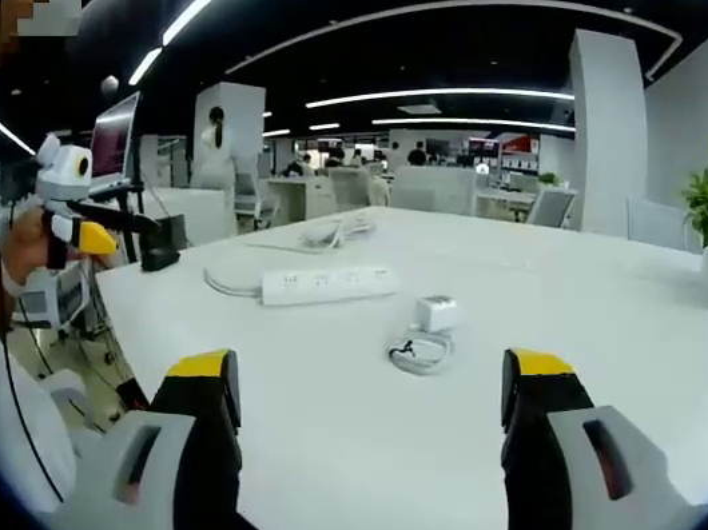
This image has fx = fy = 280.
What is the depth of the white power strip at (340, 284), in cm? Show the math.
Actual size ≈ 20.2 cm
Opposite edges: (263, 289), (397, 281)
Size in pixels = √((397 − 263)² + (289 − 281)²) = 134 px
Distance from the camera = focal length × actual size / size in pixels = 280 × 20.2 / 134 = 42.2 cm
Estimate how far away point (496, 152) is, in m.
4.741
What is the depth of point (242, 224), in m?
3.048
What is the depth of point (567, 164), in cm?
423.1
